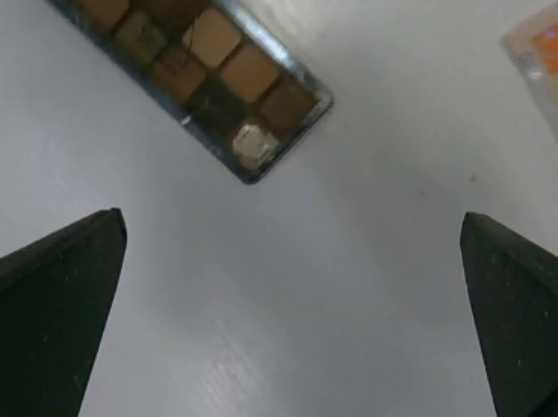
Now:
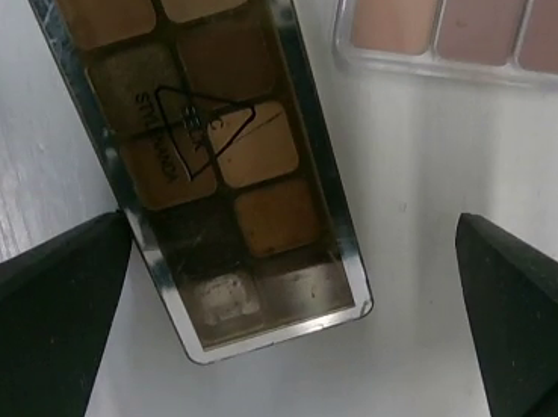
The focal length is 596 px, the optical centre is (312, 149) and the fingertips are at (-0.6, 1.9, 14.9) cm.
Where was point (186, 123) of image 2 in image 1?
[171, 42]
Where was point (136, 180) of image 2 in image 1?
[166, 90]
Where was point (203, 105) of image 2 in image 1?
[174, 28]
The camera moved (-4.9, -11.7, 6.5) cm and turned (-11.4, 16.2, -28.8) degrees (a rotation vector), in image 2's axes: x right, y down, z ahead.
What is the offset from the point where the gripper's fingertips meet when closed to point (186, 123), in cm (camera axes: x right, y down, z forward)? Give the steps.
Match in image 1: (171, 42)
Lens distortion: small
Corrected for the turn = (171, 42) rotated by (11.4, -16.2, 28.8) degrees = (83, -214)
Parallax in y = -214 - 123 = -337 px
Pixels from centre = -214 - 149 = -363 px
Depth = (focal length × move down - pixels from centre × move ahead) / parallax = (596 × (-11.7) - (-363) × 6.5) / (-337) = (-6973.2 - (-2359.5)) / (-337) = -4613.7 / (-337) = 13.7 cm
Right of the camera = (x - centre x) × depth / focal length = (186 - 312) × 13.7 / 596 = -2.9 cm
Down from the camera = (y - centre y) × depth / focal length = (123 - 149) × 13.7 / 596 = -0.6 cm
Offset = (right, down, depth) - fingertips = (-2.9, -0.6, 13.7) - (-0.6, 1.9, 14.9) = (-2.3, -2.5, -1.2) cm
Is that point where the fingertips would close? no
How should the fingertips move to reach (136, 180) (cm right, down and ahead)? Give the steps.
Match in image 1: (166, 90)
Lens distortion: small
Corrected for the turn = (166, 90) rotated by (11.4, -16.2, 28.8) degrees = (51, -165)
Parallax in y = -165 - 180 = -345 px
Pixels from centre = -165 - 149 = -314 px
Depth = (focal length × move down - pixels from centre × move ahead) / parallax = (596 × (-11.7) - (-314) × 6.5) / (-345) = (-6973.2 - (-2041)) / (-345) = -4932.2 / (-345) = 14.3 cm
Right of the camera = (x - centre x) × depth / focal length = (136 - 312) × 14.3 / 596 = -4.2 cm
Down from the camera = (y - centre y) × depth / focal length = (180 - 149) × 14.3 / 596 = 0.7 cm
Offset = (right, down, depth) - fingertips = (-4.2, 0.7, 14.3) - (-0.6, 1.9, 14.9) = (-3.6, -1.2, -0.6) cm
Is that point where the fingertips would close? maybe
